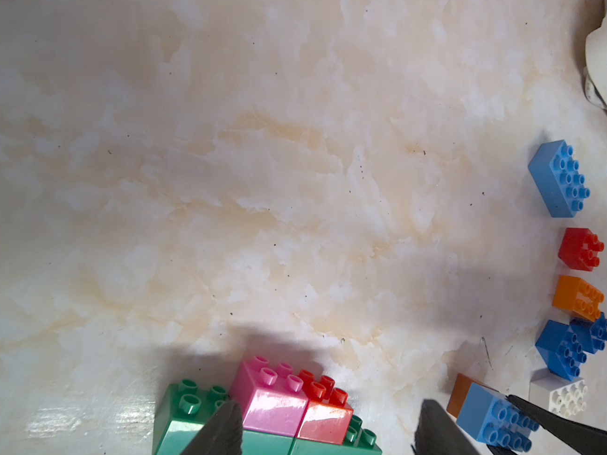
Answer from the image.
1. Which horizontal direction in the image must a gripper holding the pink brick at (x=268, y=392) go to deliver it to the orange brick at (x=579, y=298), left or right?
right
2. Suppose I rotate this shot 90° clockwise to make it portrait. Will the orange brick at (x=579, y=298) sit higher or lower in the frame than the pink brick at (x=268, y=392)?
lower
3. Panning which way, left or right, would be a mistake if you want the blue brick at (x=554, y=168) centred in the shot?
left
